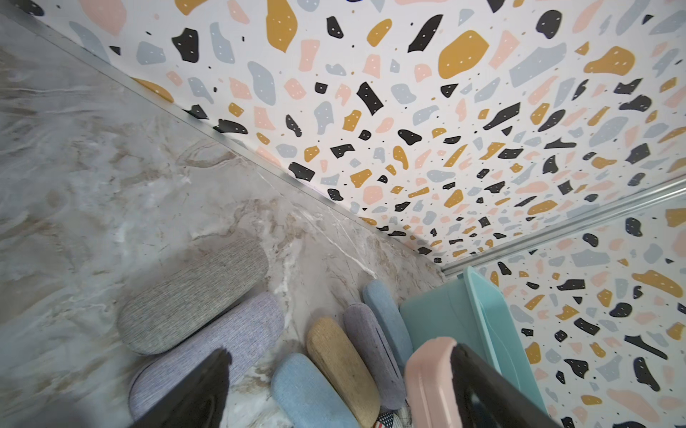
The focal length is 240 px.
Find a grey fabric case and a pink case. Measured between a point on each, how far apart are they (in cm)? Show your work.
Grey fabric case: at (363, 329), depth: about 37.9 cm
Pink case: at (432, 400), depth: about 17.7 cm
Difference in the image plane: about 4.6 cm
Depth difference = 37.9 - 17.7 = 20.2 cm
Distance = sqrt(difference in the image plane^2 + depth difference^2) = sqrt(4.6^2 + 20.2^2) = 20.7 cm
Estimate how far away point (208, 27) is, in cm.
29.8
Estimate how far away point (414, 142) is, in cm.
45.1
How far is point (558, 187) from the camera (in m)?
0.560
